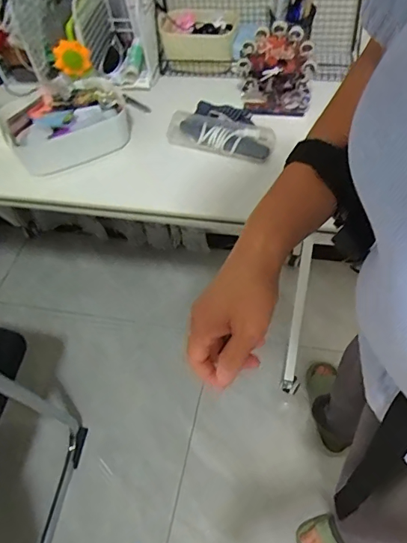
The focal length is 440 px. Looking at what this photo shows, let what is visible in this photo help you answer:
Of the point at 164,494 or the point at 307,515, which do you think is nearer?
the point at 307,515

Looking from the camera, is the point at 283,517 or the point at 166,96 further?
the point at 283,517

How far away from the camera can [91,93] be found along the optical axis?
2.585 ft

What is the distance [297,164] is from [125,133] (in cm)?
50.7

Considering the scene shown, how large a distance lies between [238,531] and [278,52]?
110.4 centimetres

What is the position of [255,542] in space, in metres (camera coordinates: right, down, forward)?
(0.134, 0.699, 1.095)

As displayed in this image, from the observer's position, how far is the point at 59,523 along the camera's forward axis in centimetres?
117.4

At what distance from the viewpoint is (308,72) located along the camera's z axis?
2.565 feet

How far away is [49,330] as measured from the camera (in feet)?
5.200

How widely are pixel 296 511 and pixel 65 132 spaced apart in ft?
3.482

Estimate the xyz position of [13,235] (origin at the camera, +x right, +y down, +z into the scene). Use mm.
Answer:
(-734, -138, 1740)

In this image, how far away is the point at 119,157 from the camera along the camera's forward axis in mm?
807

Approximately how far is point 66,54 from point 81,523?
115.1cm

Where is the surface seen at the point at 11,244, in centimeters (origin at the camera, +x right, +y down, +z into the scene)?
(-73.5, -9.9, 172.8)

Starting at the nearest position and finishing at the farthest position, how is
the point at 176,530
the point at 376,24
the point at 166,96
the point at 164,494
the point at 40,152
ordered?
the point at 376,24 < the point at 40,152 < the point at 166,96 < the point at 176,530 < the point at 164,494

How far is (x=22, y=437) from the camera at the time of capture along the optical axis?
3.873 ft

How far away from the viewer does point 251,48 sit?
2.522 feet

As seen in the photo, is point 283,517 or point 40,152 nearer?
point 40,152

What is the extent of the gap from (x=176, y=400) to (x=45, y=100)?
0.969 meters

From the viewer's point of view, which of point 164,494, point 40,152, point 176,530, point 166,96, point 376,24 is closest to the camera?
point 376,24

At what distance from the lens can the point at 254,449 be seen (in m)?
1.228

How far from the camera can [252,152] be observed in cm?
75.2

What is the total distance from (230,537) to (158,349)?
22.78 inches
